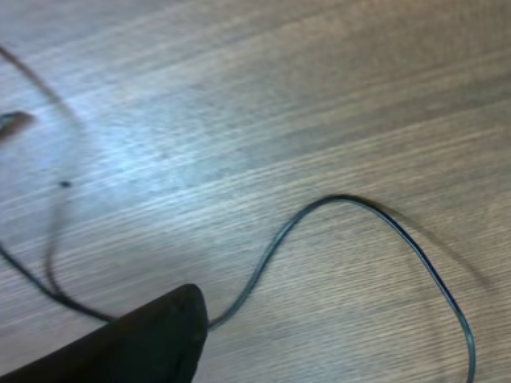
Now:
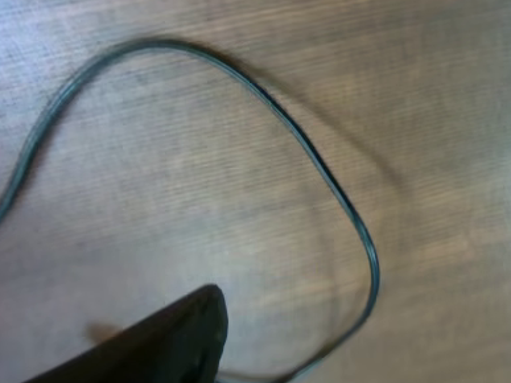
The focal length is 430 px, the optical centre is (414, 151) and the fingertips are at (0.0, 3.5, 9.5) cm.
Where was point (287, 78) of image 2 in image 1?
[411, 216]
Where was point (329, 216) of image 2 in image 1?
[437, 309]
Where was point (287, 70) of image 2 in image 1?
[411, 211]
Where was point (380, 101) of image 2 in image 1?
[471, 226]
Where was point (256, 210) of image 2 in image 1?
[388, 305]
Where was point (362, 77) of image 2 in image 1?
[458, 211]
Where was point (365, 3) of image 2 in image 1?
[458, 167]
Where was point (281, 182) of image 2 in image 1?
[406, 285]
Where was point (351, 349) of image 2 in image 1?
out of view
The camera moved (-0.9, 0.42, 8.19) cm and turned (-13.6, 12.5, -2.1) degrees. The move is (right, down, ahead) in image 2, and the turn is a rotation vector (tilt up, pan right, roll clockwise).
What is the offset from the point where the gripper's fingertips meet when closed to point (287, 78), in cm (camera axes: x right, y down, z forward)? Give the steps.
Same point in image 1: (411, 216)
Lens distortion: small
With the camera's turn undone = (411, 216) rotated by (13.6, -12.5, 2.1) degrees = (315, 111)
Parallax in y = 111 - 78 = 33 px
Pixels from centre = 111 - 151 = -40 px
Depth = (focal length * move down - pixels from centre * move ahead) / parallax = (430 * 0.42 - (-40) * 8.19) / 33 = (180.6 - (-327.6)) / 33 = 508.2 / 33 = 15.4 cm
Right of the camera = (x - centre x) * depth / focal length = (287 - 414) * 15.4 / 430 = -4.5 cm
Down from the camera = (y - centre y) * depth / focal length = (78 - 151) * 15.4 / 430 = -2.6 cm
From the fingertips = (right, down, depth) - fingertips = (-4.5, -2.6, 15.4) - (0.0, 3.5, 9.5) = (-4.5, -6.1, 5.9) cm
Between the fingers? no
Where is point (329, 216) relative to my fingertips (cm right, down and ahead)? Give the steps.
Same point in image 1: (437, 309)
Lens distortion: small, but there's too little parallax to triangulate reliably
Estimated depth: about 17.9 cm
Right of the camera = (x - centre x) * depth / focal length = (329 - 414) * 17.9 / 430 = -3.5 cm
Down from the camera = (y - centre y) * depth / focal length = (216 - 151) * 17.9 / 430 = 2.7 cm
From the fingertips = (right, down, depth) - fingertips = (-3.5, 2.7, 17.9) - (0.0, 3.5, 9.5) = (-3.5, -0.8, 8.4) cm
Between the fingers? no
